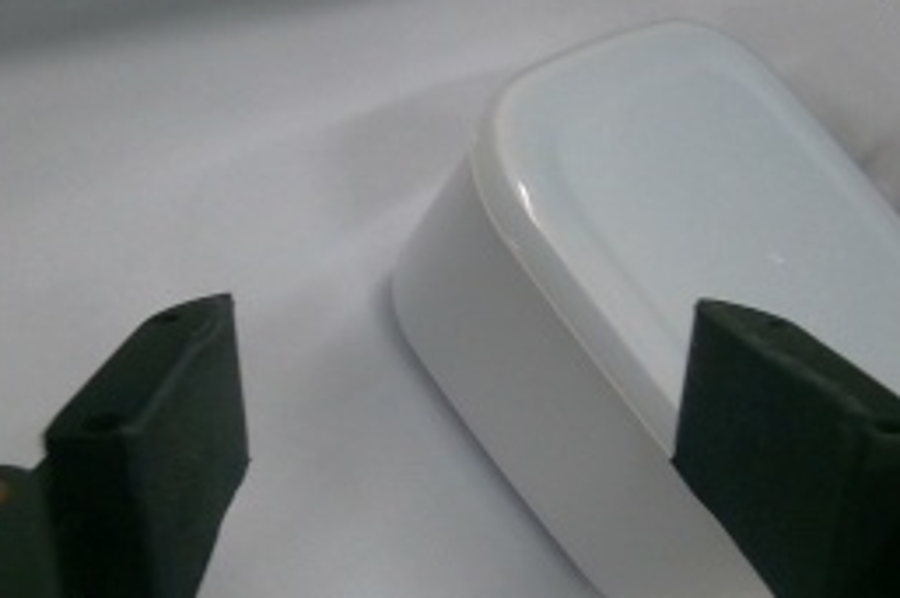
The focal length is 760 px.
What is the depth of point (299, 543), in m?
0.159
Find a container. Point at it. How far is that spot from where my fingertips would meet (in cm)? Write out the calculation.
Where the fingertips would meet: at (447, 338), depth ≈ 10.8 cm
Container: at (723, 176), depth ≈ 16.9 cm
Forward = object depth - fingertip depth = 16.9 - 10.8 = 6.1 cm
Right of the fingertips ≈ 6.4 cm
Down from the fingertips ≈ -3.9 cm
Straight-line distance = √(forward² + right² + down²) = √(6.1² + 6.4² + (-3.9)²) = 9.7 cm
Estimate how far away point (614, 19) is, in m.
0.304
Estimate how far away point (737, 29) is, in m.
0.346
